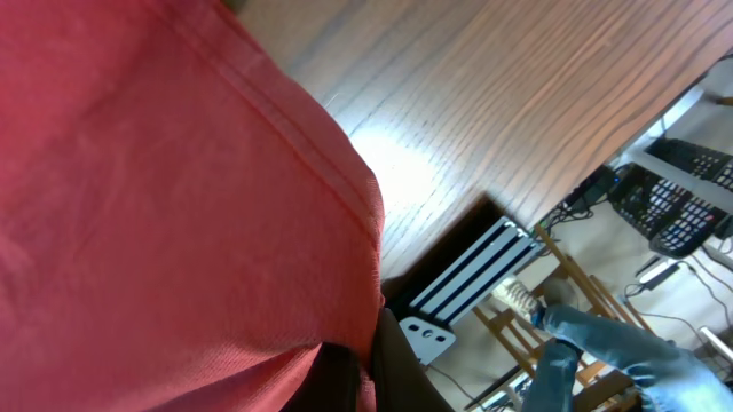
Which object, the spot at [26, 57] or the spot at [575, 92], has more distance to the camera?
The spot at [575, 92]
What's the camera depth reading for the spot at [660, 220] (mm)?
1386 millimetres
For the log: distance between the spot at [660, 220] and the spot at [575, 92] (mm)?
1508 millimetres
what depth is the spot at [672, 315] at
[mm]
2173 millimetres
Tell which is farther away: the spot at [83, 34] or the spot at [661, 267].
The spot at [661, 267]
